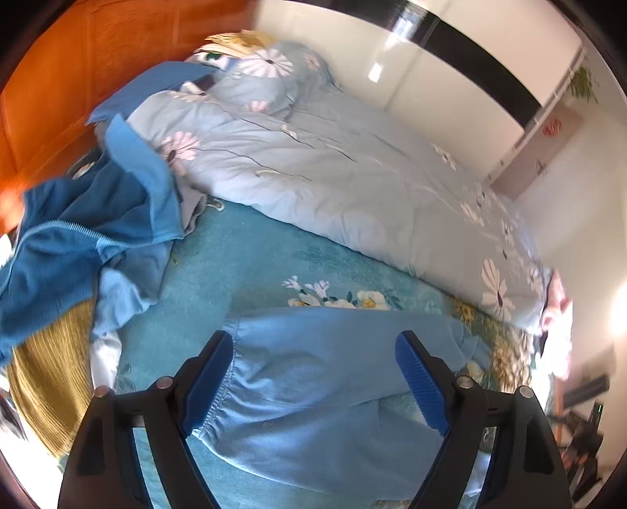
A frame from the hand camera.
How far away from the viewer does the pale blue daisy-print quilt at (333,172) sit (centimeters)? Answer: 54.0 cm from the camera.
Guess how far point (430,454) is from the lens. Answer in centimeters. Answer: I'd estimate 31.3 cm.
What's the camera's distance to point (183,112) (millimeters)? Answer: About 431 mm.
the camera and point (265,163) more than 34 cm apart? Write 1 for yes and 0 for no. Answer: 1
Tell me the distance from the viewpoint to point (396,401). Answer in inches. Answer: The camera is 14.2 in from point (396,401).
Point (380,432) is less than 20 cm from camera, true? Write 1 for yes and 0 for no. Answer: 0
